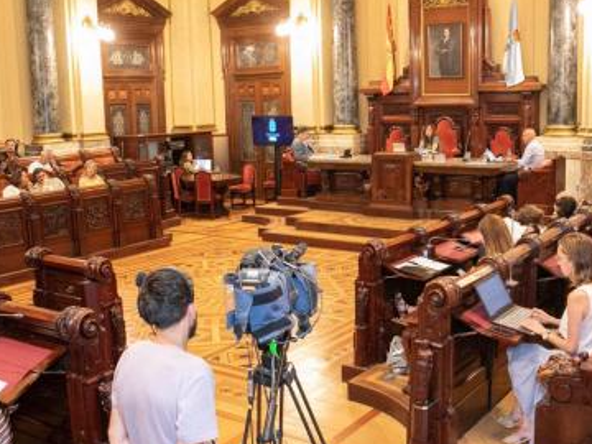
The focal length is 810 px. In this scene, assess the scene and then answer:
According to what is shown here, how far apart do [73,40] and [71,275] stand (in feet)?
28.9

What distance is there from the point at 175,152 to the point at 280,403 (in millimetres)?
12380

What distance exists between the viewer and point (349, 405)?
17.5 ft

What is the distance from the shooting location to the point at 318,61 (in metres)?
14.1

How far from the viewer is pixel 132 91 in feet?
50.2

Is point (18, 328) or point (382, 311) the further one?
point (382, 311)

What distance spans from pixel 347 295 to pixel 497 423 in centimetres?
360

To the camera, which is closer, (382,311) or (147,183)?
(382,311)

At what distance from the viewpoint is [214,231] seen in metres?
12.2

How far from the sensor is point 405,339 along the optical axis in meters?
4.64

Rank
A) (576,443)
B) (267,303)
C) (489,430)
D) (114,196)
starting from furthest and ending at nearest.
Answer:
(114,196)
(489,430)
(576,443)
(267,303)

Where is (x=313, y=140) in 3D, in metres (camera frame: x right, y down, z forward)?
(0.31, -1.43, 14.31)

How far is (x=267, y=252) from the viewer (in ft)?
9.69

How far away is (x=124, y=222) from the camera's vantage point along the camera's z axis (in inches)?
409

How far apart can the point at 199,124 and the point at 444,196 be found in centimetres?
663

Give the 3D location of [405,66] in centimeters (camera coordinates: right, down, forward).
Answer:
(181, -257, 1342)

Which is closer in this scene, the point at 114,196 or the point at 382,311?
the point at 382,311

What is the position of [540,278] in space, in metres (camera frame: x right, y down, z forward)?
(1.68, 0.39, 5.54)

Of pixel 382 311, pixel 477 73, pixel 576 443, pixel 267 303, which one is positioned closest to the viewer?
pixel 267 303

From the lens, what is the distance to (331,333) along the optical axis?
6895mm

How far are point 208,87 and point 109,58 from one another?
80.4 inches

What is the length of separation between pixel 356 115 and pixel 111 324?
9.79 m

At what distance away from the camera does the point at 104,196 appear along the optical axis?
10.0m
